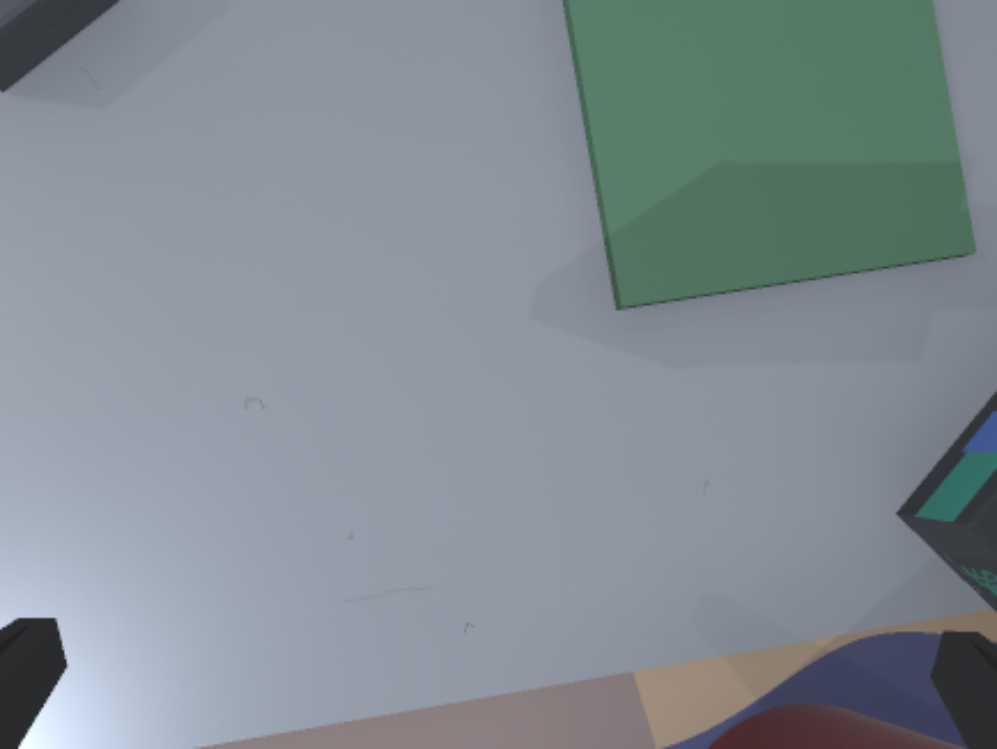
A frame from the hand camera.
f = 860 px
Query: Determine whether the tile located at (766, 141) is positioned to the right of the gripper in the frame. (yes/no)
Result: Yes.
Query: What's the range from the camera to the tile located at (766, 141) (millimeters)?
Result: About 172 millimeters.
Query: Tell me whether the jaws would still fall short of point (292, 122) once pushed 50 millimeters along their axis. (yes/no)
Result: Yes.
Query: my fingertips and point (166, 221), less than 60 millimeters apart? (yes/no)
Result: No.
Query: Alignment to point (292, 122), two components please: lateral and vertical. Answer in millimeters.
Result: Left: 41 millimeters, up: 36 millimeters.
